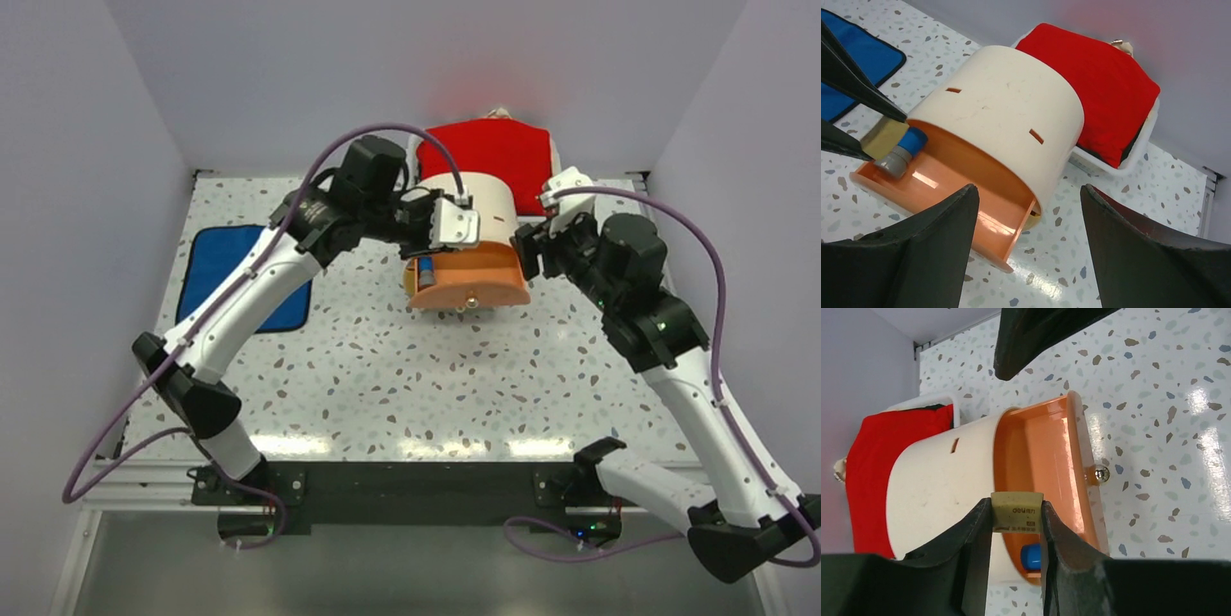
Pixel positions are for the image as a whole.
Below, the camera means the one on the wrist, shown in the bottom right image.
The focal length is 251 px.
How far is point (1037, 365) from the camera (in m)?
0.538
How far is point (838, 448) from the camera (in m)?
0.520
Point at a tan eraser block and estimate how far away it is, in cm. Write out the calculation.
Location: (1017, 506)
Opposite edges: (1015, 532), (1017, 491)
Apparent size = √((1017 - 1015)² + (532 - 491)²) = 41 px
Physical size ≈ 2.2 cm
Depth = focal length × physical size / apparent size = 251 × 2.2 / 41 = 13.5 cm
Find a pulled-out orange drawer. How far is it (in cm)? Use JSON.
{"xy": [1042, 452], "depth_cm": 30.6}
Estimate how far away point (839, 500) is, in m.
0.505
